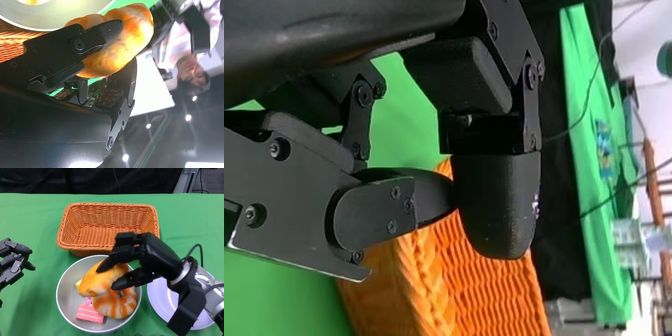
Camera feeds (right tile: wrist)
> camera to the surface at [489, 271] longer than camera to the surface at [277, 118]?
Yep.
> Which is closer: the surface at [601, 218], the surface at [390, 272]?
The surface at [390, 272].
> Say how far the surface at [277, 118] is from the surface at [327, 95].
37 mm.
